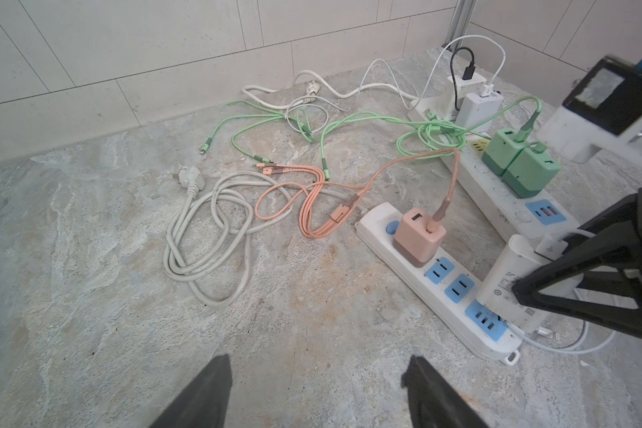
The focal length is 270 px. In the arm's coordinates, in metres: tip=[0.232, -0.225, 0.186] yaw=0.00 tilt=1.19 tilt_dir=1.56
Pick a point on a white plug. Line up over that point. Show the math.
White plug: at (507, 279)
Where the gripper would land: (318, 421)
Error right in the picture ~ 0.158 m
Error up in the picture ~ 0.082 m
Picture right, in the arm's axes = (cos(yaw), sin(yaw)) = (cos(0.00), sin(0.00)) = (1.000, 0.000)
Picture up, in the arm's axes = (-sin(yaw), cos(yaw)) = (0.000, 1.000)
Move = error right * picture right + error up * picture up = 0.158 * (1.000, 0.000) + 0.082 * (0.000, 1.000) = (0.158, 0.082) m
Target = tip + move = (0.232, -0.225) + (0.158, 0.082) = (0.390, -0.143) m
Length of the move = sqrt(0.158**2 + 0.082**2) = 0.178 m
Lined up to begin with (within 0.02 m)? 0.178 >= 0.02, so no
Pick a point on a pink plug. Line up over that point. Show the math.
Pink plug: at (420, 235)
Where the gripper would land: (318, 421)
Error right in the picture ~ 0.101 m
Error up in the picture ~ 0.131 m
Picture right, in the arm's axes = (cos(yaw), sin(yaw)) = (cos(0.00), sin(0.00)) = (1.000, 0.000)
Picture up, in the arm's axes = (-sin(yaw), cos(yaw)) = (0.000, 1.000)
Move = error right * picture right + error up * picture up = 0.101 * (1.000, 0.000) + 0.131 * (0.000, 1.000) = (0.101, 0.131) m
Target = tip + move = (0.232, -0.225) + (0.101, 0.131) = (0.333, -0.094) m
Length of the move = sqrt(0.101**2 + 0.131**2) = 0.165 m
Lined up to begin with (within 0.02 m)? 0.165 >= 0.02, so no
